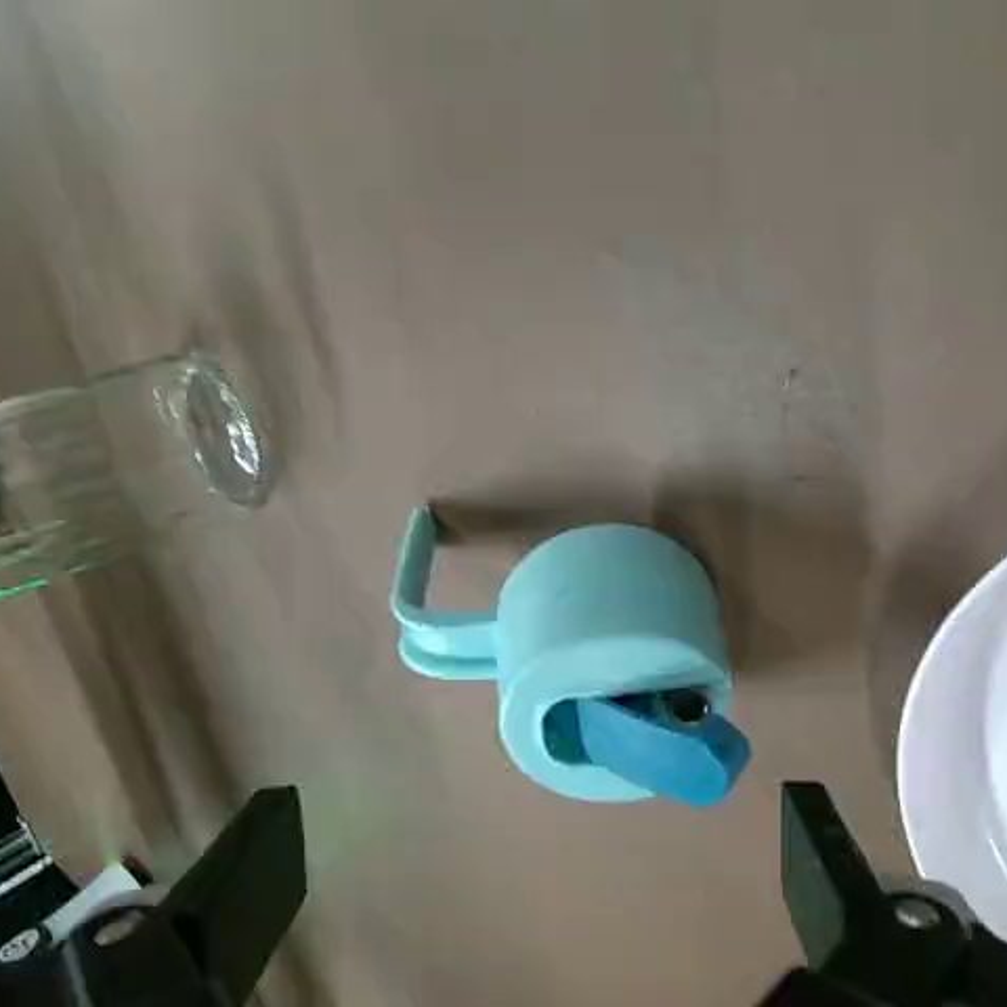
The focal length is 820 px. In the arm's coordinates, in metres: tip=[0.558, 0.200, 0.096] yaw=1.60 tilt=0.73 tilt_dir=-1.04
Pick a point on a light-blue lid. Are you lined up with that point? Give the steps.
Light-blue lid: at (603, 663)
Where the gripper would land, going straight down: (695, 659)
Error right in the picture ≈ -0.016 m
Error up in the picture ≈ 0.000 m
Picture right, in the arm's axes = (cos(yaw), sin(yaw)) = (cos(1.60), sin(1.60)) = (-0.029, 1.000)
Picture up, in the arm's axes = (-sin(yaw), cos(yaw)) = (-1.000, -0.029)
Move = error right * picture right + error up * picture up = -0.016 * (-0.029, 1.000) + 0.000 * (-1.000, -0.029) = (0.000, -0.016) m
Target = tip + move = (0.558, 0.200) + (0.000, -0.016) = (0.558, 0.184) m
Length of the move = sqrt(0.000^2 + (-0.016)^2) = 0.016 m
Lined up (within 0.02 m)? 0.016 < 0.02, so yes
